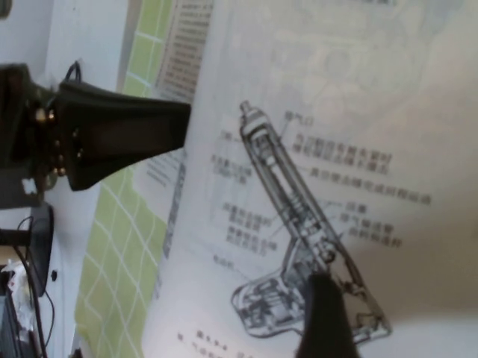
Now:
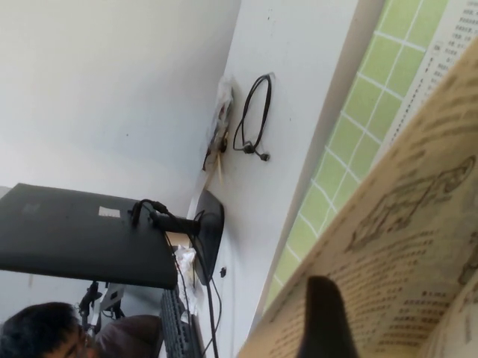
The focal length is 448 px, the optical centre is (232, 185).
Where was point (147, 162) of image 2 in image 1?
out of view
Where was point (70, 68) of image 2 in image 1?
out of view
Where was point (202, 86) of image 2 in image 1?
hidden
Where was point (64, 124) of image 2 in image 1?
out of view
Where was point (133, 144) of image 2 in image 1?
out of view
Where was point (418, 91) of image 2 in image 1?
out of view
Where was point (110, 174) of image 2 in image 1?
out of view
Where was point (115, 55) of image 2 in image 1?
out of view
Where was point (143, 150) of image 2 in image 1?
out of view
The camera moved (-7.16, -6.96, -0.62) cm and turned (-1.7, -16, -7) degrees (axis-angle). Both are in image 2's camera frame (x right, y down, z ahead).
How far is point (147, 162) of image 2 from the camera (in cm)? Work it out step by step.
Same point in image 1: out of view, so can't triangulate
Depth by eye: about 103.2 cm
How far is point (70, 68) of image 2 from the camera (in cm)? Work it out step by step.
Same point in image 1: out of view, so can't triangulate
Depth by eye: about 91.0 cm
